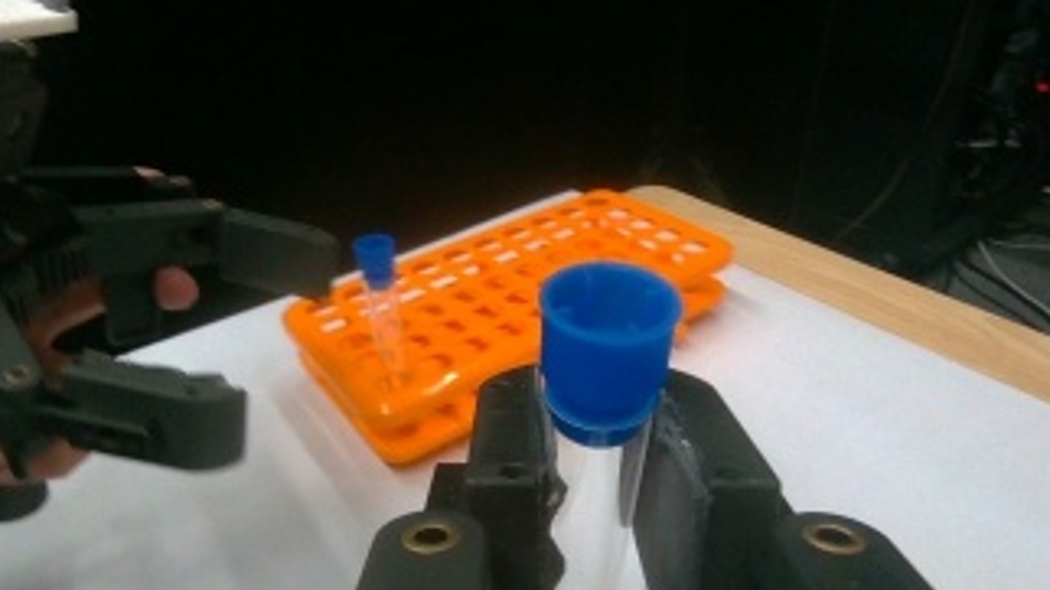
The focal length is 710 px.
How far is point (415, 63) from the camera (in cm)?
115.1
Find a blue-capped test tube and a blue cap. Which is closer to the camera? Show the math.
Blue-capped test tube: at (376, 246), depth ≈ 29.7 cm
Blue cap: at (611, 304), depth ≈ 7.1 cm
Depths: 7.1 < 29.7
Closer to the camera: blue cap
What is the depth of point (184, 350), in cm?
46.0
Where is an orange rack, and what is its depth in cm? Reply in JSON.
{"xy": [471, 281], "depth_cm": 40.6}
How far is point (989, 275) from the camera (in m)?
1.621
